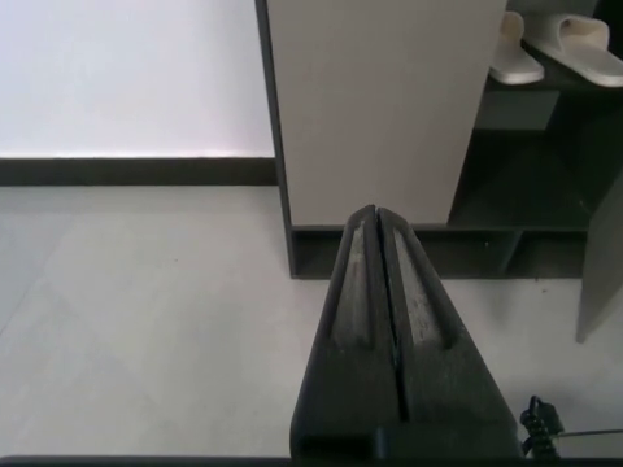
What is the distance between the camera and the white slippers located at (566, 38)?
(A) 65.6 centimeters
(B) 41.0 centimeters
-> (A) 65.6 centimeters
is point (408, 48) more distant from the lens than point (110, 94)
(A) Yes
(B) No
-> (B) No
From the camera's point of view, is point (144, 200) or point (319, 138) farther away?
(A) point (319, 138)
(B) point (144, 200)
-> (B) point (144, 200)
Say whether point (288, 380) sits closer to the lens than point (506, 83) does.
(A) Yes
(B) No
-> (B) No
What is the distance between the white slippers located at (566, 38) and point (506, 83), measured point to point?
(A) 17.8 centimeters
(B) 10.3 centimeters
-> (A) 17.8 centimeters
